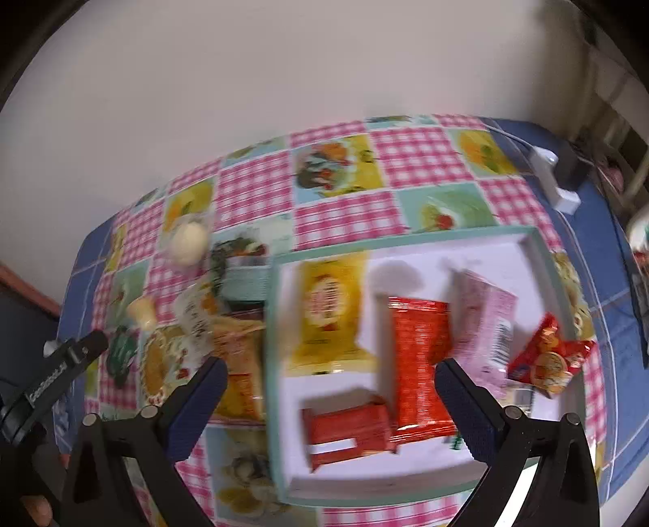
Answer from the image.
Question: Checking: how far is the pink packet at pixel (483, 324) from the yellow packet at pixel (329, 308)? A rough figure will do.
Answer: Approximately 5 inches.

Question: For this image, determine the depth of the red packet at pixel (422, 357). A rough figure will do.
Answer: Approximately 7 inches.

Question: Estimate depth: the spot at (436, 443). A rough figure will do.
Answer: Approximately 7 inches.

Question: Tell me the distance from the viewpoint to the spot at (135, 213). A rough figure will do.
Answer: Approximately 15 inches.

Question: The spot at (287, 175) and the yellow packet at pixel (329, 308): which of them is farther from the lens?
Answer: The spot at (287, 175).

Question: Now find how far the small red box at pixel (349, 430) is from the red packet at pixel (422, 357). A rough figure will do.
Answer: Approximately 3 inches.

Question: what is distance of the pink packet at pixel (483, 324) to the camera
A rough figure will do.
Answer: Approximately 6 inches.

